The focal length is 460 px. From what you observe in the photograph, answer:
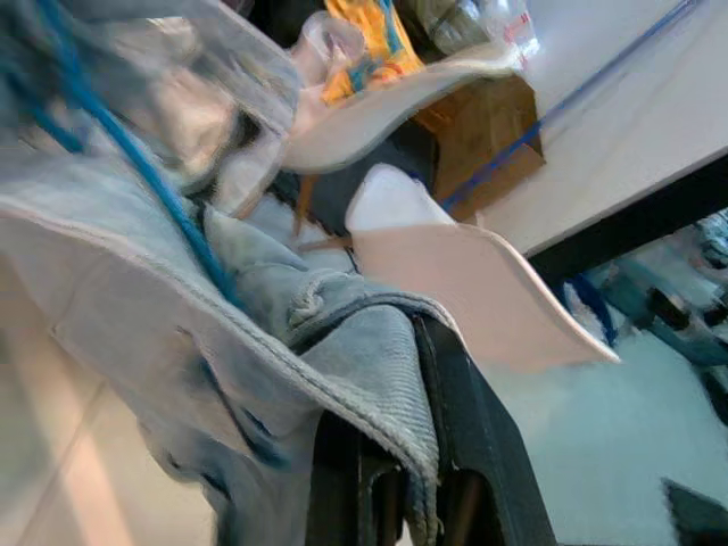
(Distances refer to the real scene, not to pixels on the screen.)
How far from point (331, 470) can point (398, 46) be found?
74.7 cm

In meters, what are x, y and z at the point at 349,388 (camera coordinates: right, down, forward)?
(-0.002, 0.018, 0.068)

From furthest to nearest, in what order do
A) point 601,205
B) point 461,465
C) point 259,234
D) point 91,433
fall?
point 601,205
point 91,433
point 259,234
point 461,465

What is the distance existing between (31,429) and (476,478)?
3.017 ft

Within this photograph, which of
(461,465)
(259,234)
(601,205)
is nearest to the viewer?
(461,465)

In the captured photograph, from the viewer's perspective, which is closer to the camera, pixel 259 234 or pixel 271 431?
pixel 271 431

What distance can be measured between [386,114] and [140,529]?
2.575 ft

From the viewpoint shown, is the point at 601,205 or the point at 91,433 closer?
the point at 91,433

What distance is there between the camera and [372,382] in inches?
2.70

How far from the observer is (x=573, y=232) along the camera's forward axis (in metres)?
1.125

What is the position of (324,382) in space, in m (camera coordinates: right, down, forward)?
(-0.006, 0.017, 0.067)

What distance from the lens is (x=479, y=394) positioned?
7.2 centimetres

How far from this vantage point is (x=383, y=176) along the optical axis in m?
0.903

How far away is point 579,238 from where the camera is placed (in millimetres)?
1130

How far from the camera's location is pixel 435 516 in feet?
0.204

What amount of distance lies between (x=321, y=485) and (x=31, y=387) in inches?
36.35

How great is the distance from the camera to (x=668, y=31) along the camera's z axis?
3.728 feet

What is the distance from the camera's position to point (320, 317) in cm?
9.4

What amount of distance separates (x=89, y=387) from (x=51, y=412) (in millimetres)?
65

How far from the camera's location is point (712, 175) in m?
0.929

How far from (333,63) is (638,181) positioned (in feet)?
2.555

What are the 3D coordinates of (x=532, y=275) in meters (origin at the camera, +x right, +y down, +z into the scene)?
(0.181, 0.012, 0.487)

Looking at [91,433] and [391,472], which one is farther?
[91,433]
